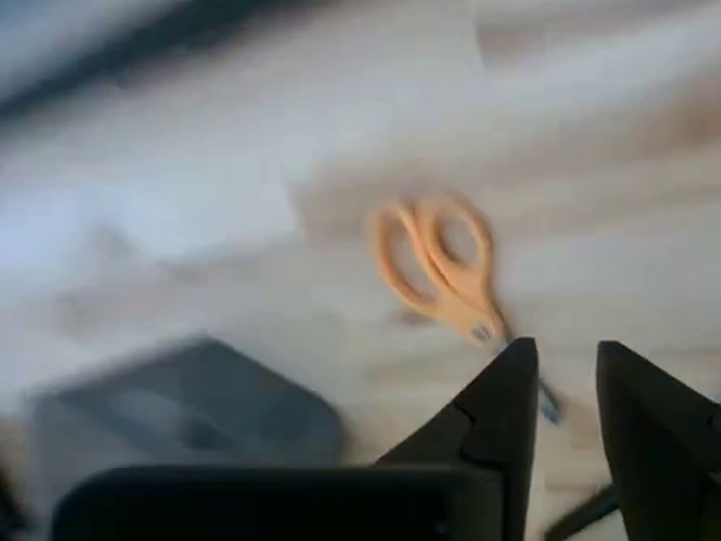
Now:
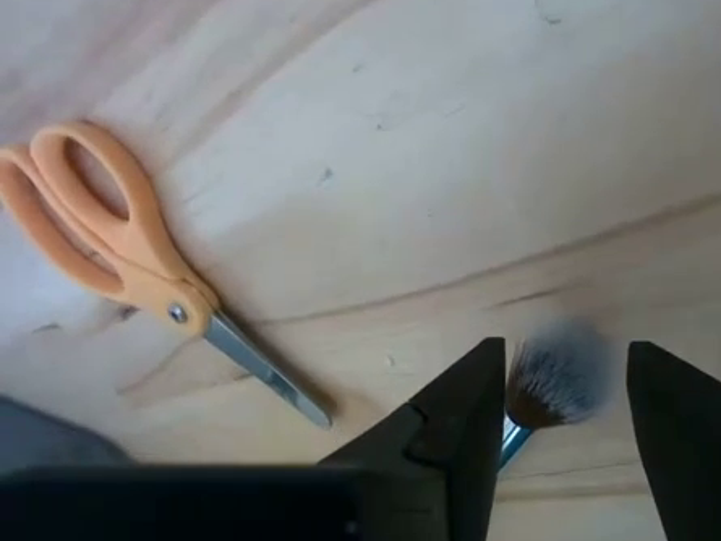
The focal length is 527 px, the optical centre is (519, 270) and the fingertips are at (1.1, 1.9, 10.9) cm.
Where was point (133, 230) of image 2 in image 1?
[470, 275]
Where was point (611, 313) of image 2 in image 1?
out of view
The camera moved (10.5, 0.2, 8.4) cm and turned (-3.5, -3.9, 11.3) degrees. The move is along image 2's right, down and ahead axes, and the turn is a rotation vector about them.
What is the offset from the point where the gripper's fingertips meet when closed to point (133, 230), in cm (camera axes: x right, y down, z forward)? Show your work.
Same point in image 1: (470, 275)
Lens distortion: small
Corrected for the turn = (470, 275) rotated by (3.5, 3.9, -11.3) degrees = (505, 249)
Disparity in x = 505 − 133 = 372 px
Pixels from centre = 505 − 519 = -14 px
Depth = (focal length × move right − pixels from centre × move ahead) / disparity = (527 × 10.5 − (-14) × 8.4) / 372 = (5533.5 − (-117.6)) / 372 = 5651.1 / 372 = 15.2 cm
Right of the camera = (x − centre x) × depth / focal length = (133 − 519) × 15.2 / 527 = -11.1 cm
Down from the camera = (y − centre y) × depth / focal length = (230 − 270) × 15.2 / 527 = -1.2 cm
Offset = (right, down, depth) − fingertips = (-11.1, -1.2, 15.2) − (1.1, 1.9, 10.9) = (-12.2, -3.1, 4.3) cm
Between the fingers? no
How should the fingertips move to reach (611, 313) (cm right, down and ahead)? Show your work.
Same point in image 1: out of view, so can't triangulate
Estimated depth ≈ 11.7 cm
Right of the camera = (x − centre x) × depth / focal length = (611 − 519) × 11.7 / 527 = 2.0 cm
Down from the camera = (y − centre y) × depth / focal length = (313 − 270) × 11.7 / 527 = 1.0 cm
Offset = (right, down, depth) − fingertips = (2.0, 1.0, 11.7) − (1.1, 1.9, 10.9) = (0.9, -0.9, 0.8) cm
Between the fingers? maybe
